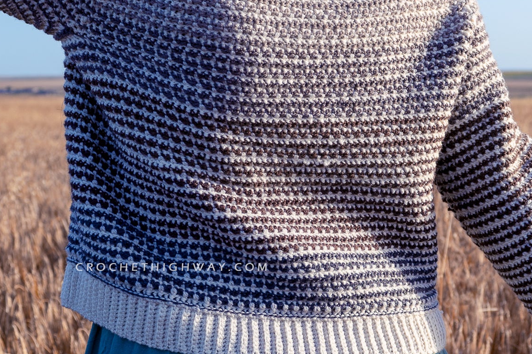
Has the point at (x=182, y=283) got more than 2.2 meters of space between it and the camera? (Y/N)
N

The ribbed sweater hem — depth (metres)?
Approximately 1.180 meters

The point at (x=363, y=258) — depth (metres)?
Approximately 1.234 meters

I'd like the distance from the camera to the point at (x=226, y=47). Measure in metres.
Approximately 1.137 meters

